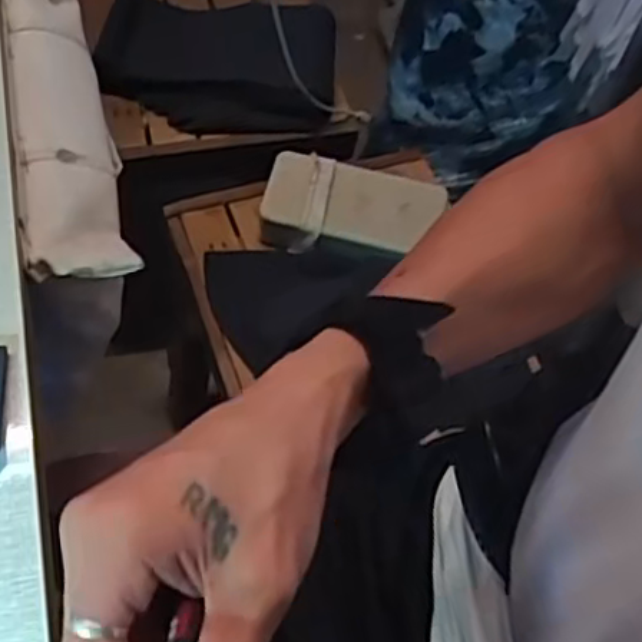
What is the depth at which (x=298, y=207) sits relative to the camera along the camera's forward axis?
82.5 cm

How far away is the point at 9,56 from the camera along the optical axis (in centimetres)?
51.4

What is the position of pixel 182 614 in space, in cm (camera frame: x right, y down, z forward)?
(-4.4, 9.1, 26.9)

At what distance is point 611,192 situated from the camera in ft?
1.35

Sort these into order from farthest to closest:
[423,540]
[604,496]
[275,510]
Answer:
1. [423,540]
2. [604,496]
3. [275,510]

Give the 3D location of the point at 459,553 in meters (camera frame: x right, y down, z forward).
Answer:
(0.081, 0.143, 0.561)

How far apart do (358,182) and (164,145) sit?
0.715 ft

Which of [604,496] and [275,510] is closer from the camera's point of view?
[275,510]

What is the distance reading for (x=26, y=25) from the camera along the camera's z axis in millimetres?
536

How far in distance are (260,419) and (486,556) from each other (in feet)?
0.94

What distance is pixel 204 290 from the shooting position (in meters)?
0.81

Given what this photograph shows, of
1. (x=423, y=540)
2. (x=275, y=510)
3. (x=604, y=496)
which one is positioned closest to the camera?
(x=275, y=510)

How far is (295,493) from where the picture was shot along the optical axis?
29.3 cm

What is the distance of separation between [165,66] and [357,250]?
293 millimetres

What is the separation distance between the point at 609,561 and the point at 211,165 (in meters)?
0.64

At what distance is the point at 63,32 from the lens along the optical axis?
0.55 m

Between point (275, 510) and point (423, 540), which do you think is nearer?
point (275, 510)

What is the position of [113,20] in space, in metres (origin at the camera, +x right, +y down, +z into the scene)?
(-0.225, -0.325, 0.910)

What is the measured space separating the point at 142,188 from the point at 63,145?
0.38 meters

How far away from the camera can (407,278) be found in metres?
0.38

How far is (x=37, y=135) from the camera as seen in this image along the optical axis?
1.622 feet

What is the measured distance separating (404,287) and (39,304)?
0.25 meters
